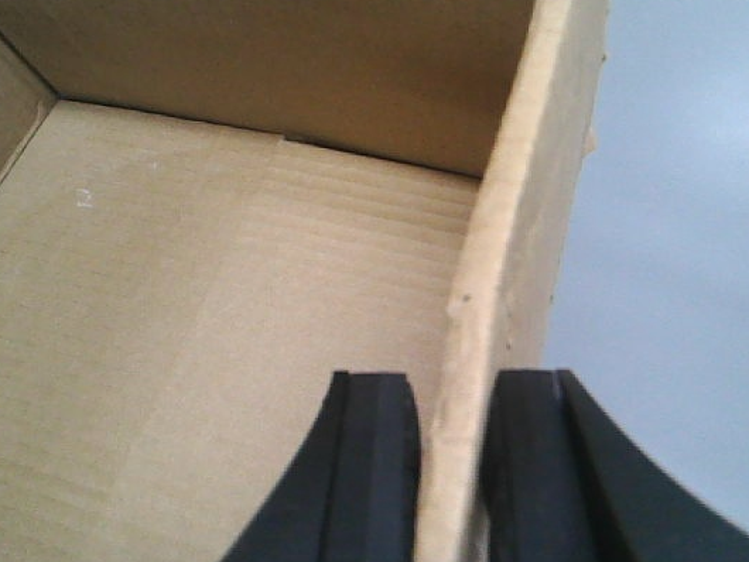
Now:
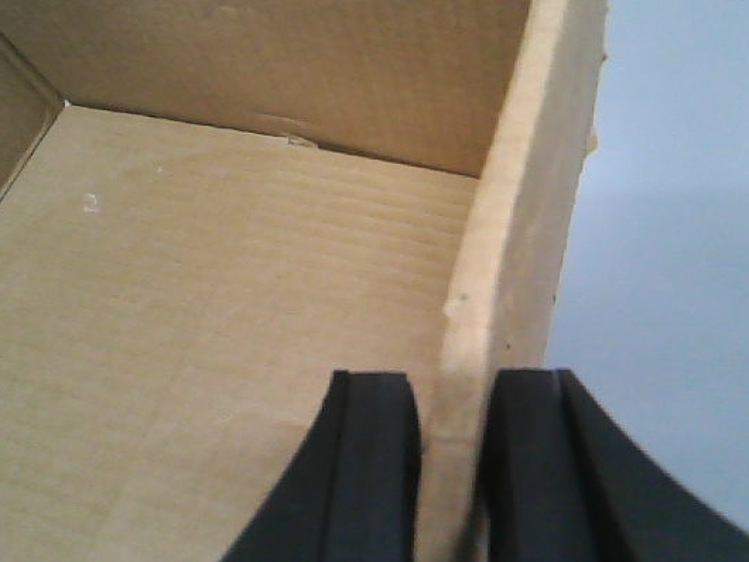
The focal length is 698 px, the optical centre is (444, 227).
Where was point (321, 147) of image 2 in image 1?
[318, 145]
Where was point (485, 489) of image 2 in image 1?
on the gripper
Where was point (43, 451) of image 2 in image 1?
[26, 452]
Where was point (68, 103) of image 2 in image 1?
[61, 98]
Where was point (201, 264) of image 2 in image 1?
[190, 262]
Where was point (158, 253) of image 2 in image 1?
[147, 251]
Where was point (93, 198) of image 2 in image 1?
[87, 193]
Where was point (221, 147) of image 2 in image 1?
[211, 143]
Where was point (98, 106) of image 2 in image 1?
[87, 101]
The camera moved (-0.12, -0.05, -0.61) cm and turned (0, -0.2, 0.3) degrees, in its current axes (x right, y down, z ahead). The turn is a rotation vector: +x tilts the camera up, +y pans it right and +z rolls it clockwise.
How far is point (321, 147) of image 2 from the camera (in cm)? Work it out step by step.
Match in image 1: (318, 145)
Lens distortion: small
Without the rotation = (318, 145) rotated by (0, 0.2, -0.3) degrees = (320, 146)
Disparity in x = 320 − 321 = -1 px, too small to triangulate
Depth by eye ≈ 35.1 cm
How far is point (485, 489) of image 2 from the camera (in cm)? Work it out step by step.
Match in image 1: it moves with the camera, so can't triangulate
Depth by eye ≈ 9.3 cm
